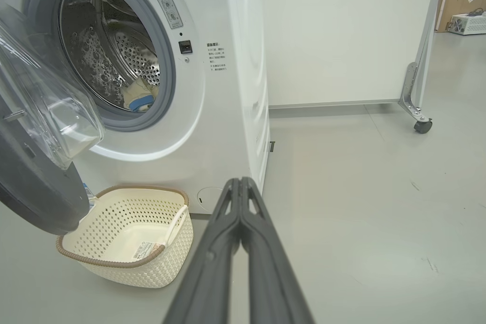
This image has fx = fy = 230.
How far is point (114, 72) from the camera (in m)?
0.666
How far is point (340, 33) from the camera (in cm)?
91.8
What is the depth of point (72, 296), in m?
0.542
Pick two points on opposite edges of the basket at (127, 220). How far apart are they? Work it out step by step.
Actual size ≈ 24.4 cm
Endpoints: (117, 282), (133, 186)
Apparent size = √((133 - 117)² + (282 - 186)²) = 97 px
